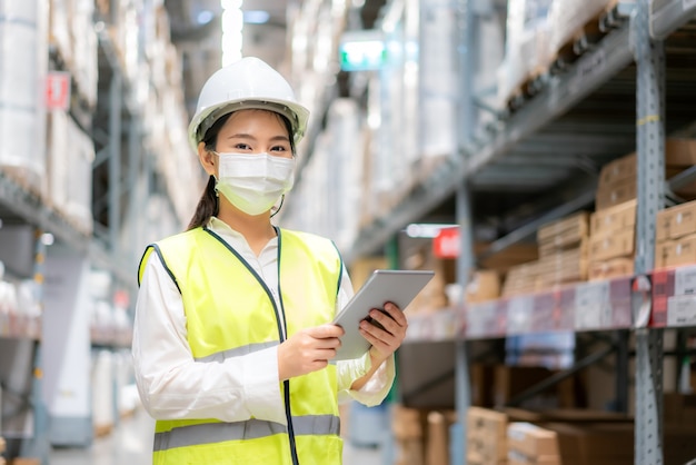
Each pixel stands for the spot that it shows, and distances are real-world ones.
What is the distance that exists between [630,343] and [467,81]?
2.45 meters

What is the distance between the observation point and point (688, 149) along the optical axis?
370 cm

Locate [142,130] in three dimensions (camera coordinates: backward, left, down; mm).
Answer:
(-14266, 2924, -1450)

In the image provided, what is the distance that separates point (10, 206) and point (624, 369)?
401 centimetres

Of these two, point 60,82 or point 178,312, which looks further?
point 60,82

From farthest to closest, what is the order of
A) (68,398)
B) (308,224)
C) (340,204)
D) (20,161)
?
(308,224)
(340,204)
(68,398)
(20,161)

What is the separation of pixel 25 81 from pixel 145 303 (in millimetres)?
4488

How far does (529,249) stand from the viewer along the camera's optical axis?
21.8 ft

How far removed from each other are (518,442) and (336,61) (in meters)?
7.99

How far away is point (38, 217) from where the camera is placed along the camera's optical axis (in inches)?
282

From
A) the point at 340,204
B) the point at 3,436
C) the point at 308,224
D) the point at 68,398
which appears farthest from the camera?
the point at 308,224

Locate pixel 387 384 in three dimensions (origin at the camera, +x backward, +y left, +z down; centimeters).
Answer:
(-248, -10, 38)

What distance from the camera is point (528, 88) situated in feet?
15.4

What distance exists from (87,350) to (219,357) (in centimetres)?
825

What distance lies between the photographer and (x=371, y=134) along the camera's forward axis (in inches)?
365

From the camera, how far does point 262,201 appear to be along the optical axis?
7.95ft

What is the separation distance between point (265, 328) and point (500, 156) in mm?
3584

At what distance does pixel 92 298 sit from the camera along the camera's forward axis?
40.6 feet

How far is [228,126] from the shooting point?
242 centimetres

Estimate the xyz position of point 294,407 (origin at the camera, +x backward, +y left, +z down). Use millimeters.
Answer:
(-2318, 125, 406)

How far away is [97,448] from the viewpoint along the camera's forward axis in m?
9.81

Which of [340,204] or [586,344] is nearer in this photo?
[586,344]

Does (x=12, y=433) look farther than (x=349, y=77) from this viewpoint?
No
